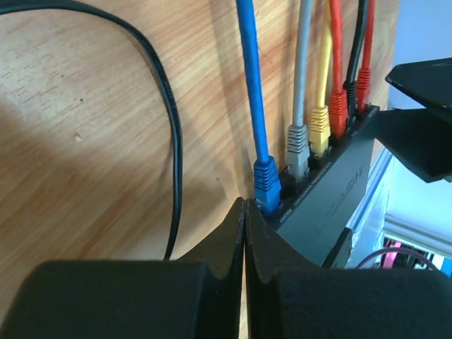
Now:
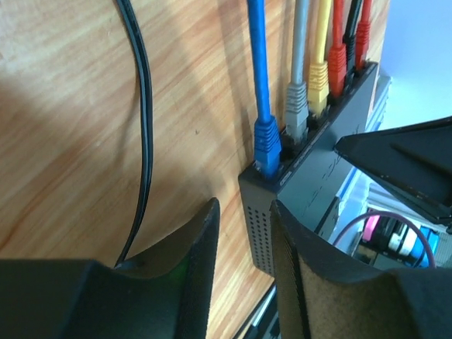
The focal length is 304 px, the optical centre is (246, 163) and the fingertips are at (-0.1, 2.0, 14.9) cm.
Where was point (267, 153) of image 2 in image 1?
[266, 191]
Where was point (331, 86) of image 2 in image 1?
[333, 128]
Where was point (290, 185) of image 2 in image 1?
[290, 223]
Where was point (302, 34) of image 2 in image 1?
[302, 82]
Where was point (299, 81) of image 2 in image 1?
[300, 124]
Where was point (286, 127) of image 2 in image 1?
[288, 166]
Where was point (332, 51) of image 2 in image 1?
[333, 96]
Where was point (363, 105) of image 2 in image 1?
[366, 147]
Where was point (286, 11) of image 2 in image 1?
[286, 77]
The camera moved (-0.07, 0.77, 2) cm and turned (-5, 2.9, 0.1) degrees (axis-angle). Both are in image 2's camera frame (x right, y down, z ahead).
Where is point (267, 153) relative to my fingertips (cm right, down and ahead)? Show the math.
In image 1: (266, 191)
Lens distortion: too large to triangulate
Depth by eye ≈ 14.7 cm
Right of the camera = (x - centre x) · depth / focal length = (267 - 246) · 14.7 / 304 = 1.0 cm
Down from the camera = (y - centre y) · depth / focal length = (153 - 163) · 14.7 / 304 = -0.5 cm
From the fingertips = (right, down, depth) - fingertips = (1.0, -0.5, 14.7) - (-0.1, 2.0, 14.9) = (1.1, -2.5, -0.2) cm
Between the fingers? no
